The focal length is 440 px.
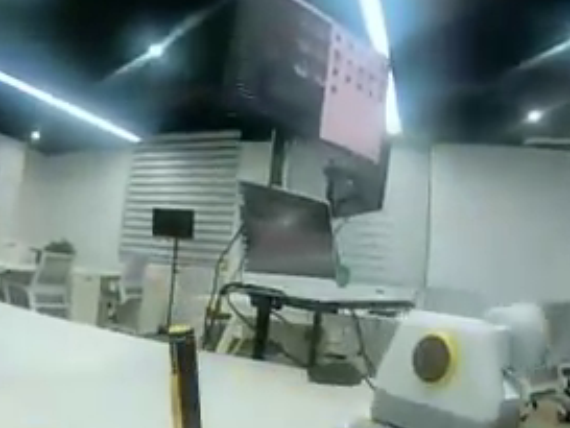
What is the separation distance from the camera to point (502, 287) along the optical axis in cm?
428.0

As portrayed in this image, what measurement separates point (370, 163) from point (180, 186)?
4293 mm

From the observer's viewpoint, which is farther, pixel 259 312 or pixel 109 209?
pixel 109 209

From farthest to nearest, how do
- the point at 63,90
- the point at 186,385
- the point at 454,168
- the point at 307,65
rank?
the point at 454,168 → the point at 63,90 → the point at 307,65 → the point at 186,385

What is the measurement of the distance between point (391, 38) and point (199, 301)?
134.73 inches

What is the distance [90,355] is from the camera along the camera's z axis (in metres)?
0.674

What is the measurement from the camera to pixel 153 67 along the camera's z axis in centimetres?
388.8

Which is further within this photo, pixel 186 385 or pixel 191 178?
pixel 191 178

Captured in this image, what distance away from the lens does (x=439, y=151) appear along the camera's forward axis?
4.828m

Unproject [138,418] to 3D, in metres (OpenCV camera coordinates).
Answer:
(-0.155, 0.229, 0.432)

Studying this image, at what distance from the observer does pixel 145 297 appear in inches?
181.13

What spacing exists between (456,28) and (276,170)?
2701 mm

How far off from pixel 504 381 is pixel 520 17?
3.468 meters

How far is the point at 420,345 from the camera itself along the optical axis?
7.88 inches

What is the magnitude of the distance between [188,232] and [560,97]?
4412mm

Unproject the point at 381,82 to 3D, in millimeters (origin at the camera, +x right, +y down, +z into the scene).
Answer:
(300, -391, 1271)

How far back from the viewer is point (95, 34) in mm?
3209

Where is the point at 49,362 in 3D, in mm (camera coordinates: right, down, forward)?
(-357, 232, 582)

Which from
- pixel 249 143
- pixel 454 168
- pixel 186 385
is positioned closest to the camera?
pixel 186 385

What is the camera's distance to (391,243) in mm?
4781

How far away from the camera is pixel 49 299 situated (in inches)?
142.40

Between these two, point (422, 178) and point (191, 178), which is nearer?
point (422, 178)

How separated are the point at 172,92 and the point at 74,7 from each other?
1.692m
